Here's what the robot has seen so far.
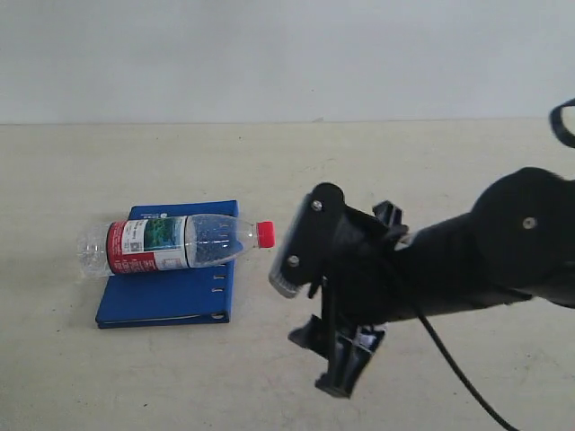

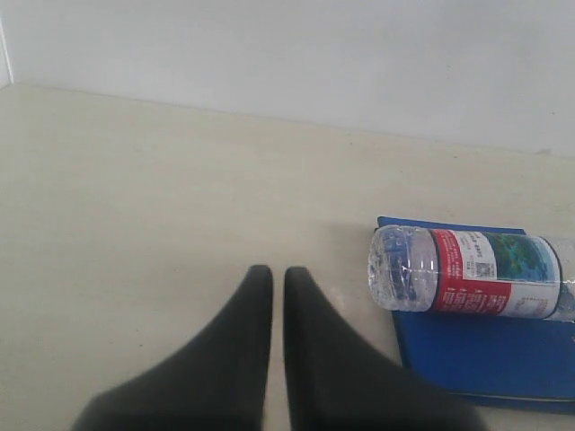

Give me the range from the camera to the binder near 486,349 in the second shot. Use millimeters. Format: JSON {"estimate_mm": 324}
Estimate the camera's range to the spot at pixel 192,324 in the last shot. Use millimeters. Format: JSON {"estimate_mm": 337}
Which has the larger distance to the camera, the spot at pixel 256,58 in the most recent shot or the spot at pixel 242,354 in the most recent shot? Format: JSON {"estimate": "spot at pixel 256,58 in the most recent shot"}
